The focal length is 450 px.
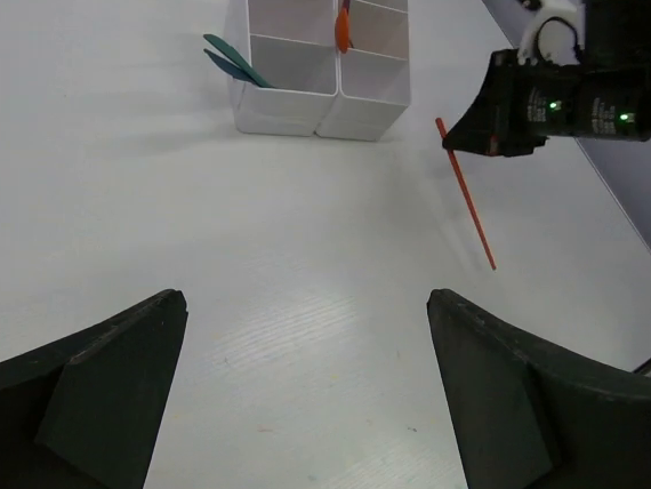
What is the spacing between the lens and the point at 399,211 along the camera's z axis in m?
0.53

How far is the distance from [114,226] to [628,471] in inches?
15.89

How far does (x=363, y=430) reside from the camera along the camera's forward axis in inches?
15.63

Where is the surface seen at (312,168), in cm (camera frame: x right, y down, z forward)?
(-1.5, -8.5, 50.3)

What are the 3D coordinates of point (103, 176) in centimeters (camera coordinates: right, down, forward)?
(-20.3, -6.2, 40.5)

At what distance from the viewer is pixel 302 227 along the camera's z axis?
1.521 feet

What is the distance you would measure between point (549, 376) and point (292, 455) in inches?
13.18

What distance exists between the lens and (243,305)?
404mm

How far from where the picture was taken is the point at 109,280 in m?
0.37

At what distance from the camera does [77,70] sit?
1.449 ft

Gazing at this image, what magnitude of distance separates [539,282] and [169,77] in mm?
503

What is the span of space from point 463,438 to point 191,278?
320mm

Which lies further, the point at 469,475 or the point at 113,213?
the point at 113,213

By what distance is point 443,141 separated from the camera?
1.676 ft

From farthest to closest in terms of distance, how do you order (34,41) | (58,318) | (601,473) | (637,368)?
(637,368) → (34,41) → (58,318) → (601,473)

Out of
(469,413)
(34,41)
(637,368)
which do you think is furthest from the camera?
(637,368)

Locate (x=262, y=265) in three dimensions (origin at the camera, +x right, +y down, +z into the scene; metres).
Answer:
(-0.061, 0.020, 0.428)

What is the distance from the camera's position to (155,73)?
47.6 cm

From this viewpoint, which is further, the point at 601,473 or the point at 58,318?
the point at 58,318

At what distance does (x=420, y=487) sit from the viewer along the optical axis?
0.40 m

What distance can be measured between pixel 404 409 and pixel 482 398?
13.47 inches

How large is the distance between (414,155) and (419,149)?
0.02 m

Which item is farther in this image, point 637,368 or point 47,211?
point 637,368
